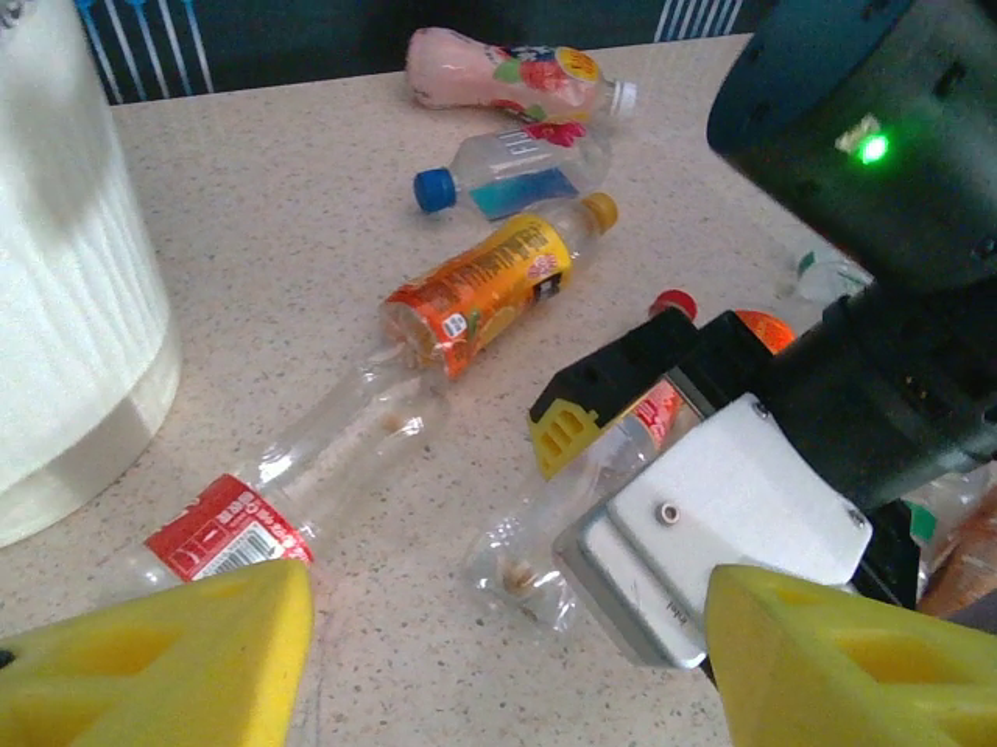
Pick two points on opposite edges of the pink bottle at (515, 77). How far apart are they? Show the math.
Real size ≈ 20.8 cm
Opposite edges: (407, 64), (636, 92)
Size in pixels = √((636 - 407)² + (92 - 64)²) = 231 px
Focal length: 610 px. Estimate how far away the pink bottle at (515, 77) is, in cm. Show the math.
Distance = focal length · real size / size in pixels = 610 · 20.8 / 231 = 54.9 cm
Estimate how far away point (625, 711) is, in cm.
29.9
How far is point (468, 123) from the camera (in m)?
0.568
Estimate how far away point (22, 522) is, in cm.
29.0
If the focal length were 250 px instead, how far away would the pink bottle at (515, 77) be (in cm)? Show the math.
Distance = focal length · real size / size in pixels = 250 · 20.8 / 231 = 22.5 cm
